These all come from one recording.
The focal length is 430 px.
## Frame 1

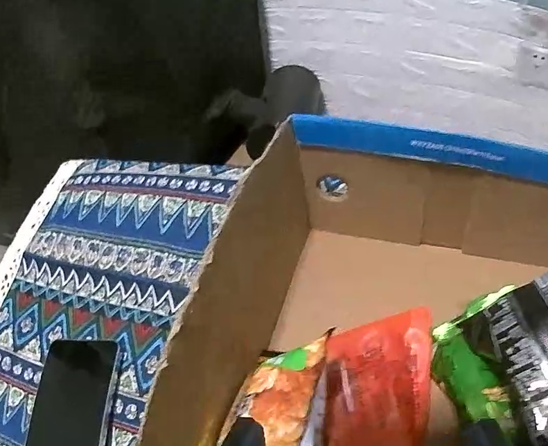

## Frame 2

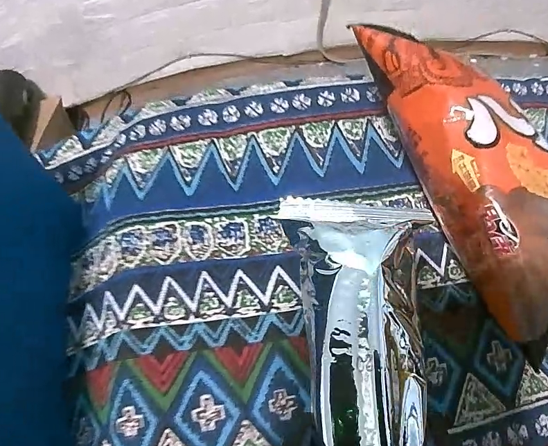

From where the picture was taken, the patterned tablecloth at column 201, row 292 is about 20.0 cm away.
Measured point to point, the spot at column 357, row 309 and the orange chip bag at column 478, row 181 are 7.8 cm apart.
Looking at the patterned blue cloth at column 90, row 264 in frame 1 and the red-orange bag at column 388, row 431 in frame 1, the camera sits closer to the red-orange bag.
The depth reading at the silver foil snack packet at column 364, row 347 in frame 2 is 10.2 cm.
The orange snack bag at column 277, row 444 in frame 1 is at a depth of 18.0 cm.
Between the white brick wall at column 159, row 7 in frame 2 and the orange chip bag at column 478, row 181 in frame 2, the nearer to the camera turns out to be the orange chip bag.
